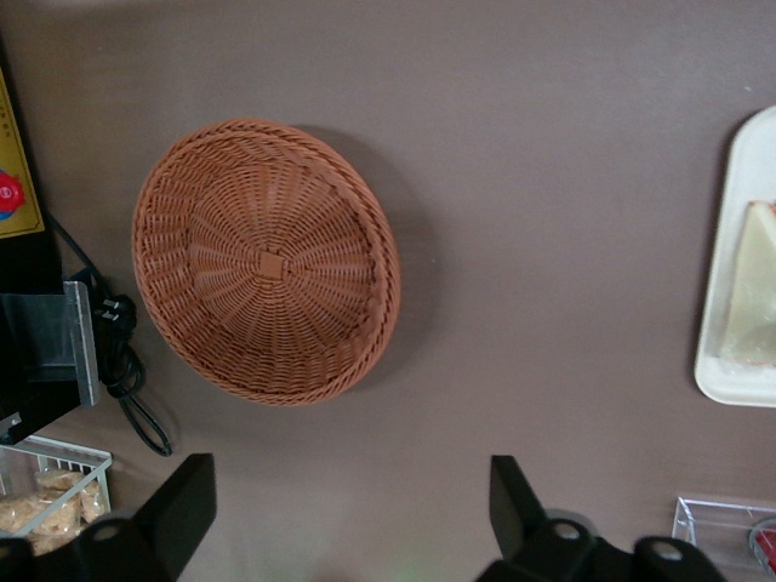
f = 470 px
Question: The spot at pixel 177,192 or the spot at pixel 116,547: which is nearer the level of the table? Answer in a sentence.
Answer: The spot at pixel 177,192 is lower.

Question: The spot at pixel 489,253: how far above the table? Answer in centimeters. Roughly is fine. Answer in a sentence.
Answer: Its height is 0 centimetres.

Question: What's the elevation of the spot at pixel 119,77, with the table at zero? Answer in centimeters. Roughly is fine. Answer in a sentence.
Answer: It's 0 centimetres up.

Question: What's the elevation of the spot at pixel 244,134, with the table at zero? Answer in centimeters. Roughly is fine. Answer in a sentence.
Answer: Its height is 6 centimetres.

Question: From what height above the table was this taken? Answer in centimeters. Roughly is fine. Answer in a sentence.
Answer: It's 47 centimetres up.

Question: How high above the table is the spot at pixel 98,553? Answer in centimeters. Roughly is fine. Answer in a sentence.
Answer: It's 41 centimetres up.

